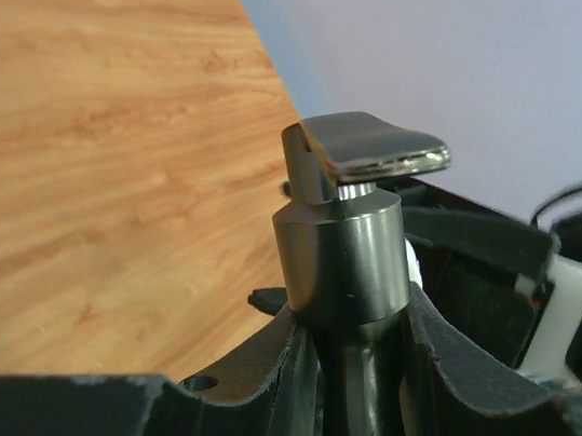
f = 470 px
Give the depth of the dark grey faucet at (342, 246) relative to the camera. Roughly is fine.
Approximately 0.10 metres
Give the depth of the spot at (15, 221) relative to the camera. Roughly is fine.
Approximately 0.42 metres
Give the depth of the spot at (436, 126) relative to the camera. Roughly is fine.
Approximately 0.77 metres
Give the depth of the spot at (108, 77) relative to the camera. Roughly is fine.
Approximately 0.55 metres
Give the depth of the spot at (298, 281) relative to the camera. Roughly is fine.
Approximately 0.10 metres
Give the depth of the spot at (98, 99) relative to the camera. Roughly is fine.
Approximately 0.53 metres
